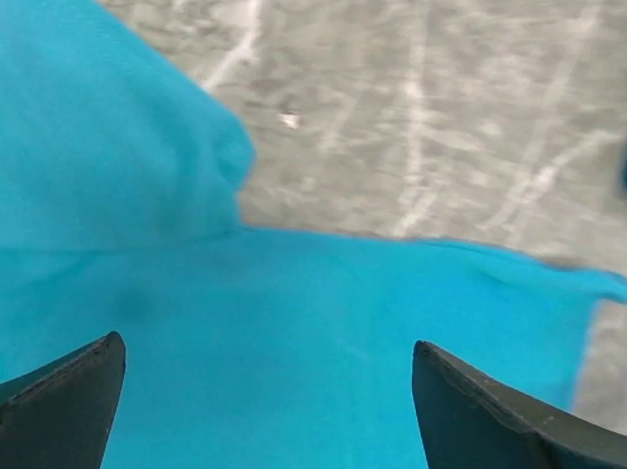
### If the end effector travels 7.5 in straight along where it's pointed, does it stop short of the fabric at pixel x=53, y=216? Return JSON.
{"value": false}

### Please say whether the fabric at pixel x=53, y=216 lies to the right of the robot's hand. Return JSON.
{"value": false}

